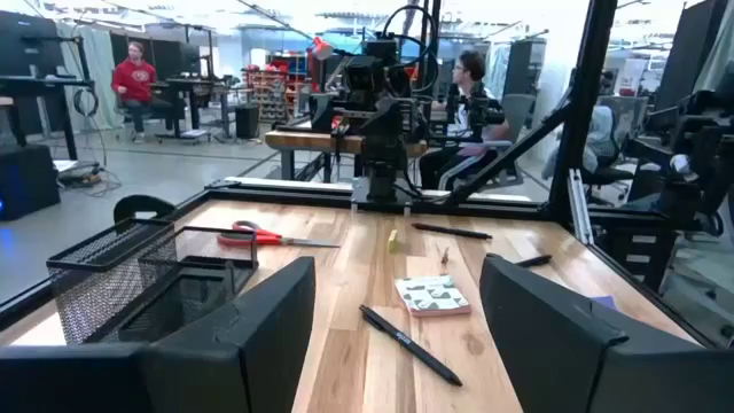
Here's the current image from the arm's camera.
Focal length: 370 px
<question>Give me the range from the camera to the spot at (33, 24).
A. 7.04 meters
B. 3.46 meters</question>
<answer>B</answer>
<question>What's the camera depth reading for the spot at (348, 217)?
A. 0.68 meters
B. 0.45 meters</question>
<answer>A</answer>
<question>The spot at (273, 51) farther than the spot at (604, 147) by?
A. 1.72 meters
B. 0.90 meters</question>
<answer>A</answer>
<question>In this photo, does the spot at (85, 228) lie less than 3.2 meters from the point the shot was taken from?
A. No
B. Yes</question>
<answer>B</answer>
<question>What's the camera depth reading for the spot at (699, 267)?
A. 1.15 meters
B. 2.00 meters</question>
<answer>B</answer>
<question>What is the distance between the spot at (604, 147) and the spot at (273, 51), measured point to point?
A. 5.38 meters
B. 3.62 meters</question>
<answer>B</answer>
